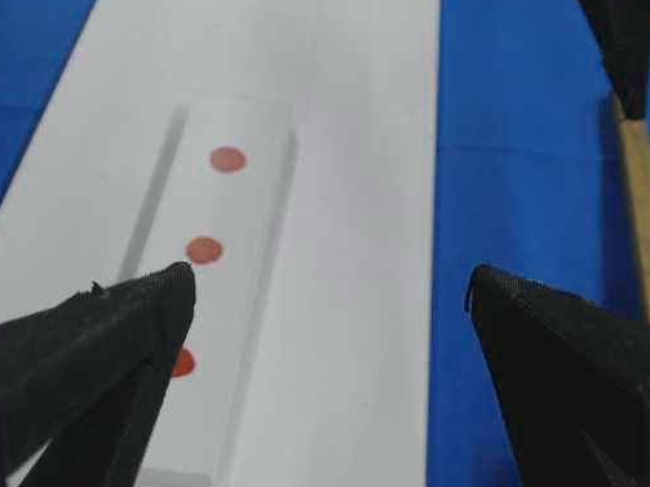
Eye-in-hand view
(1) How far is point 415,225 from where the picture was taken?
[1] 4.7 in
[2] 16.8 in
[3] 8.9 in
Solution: 2
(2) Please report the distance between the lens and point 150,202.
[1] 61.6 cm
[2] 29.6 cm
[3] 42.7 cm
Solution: 3
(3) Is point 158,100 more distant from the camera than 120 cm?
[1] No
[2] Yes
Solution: 1
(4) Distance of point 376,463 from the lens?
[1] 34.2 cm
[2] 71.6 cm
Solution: 1
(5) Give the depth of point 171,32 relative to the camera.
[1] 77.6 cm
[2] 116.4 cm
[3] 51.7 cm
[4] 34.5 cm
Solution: 3
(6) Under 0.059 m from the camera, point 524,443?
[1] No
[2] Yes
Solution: 1
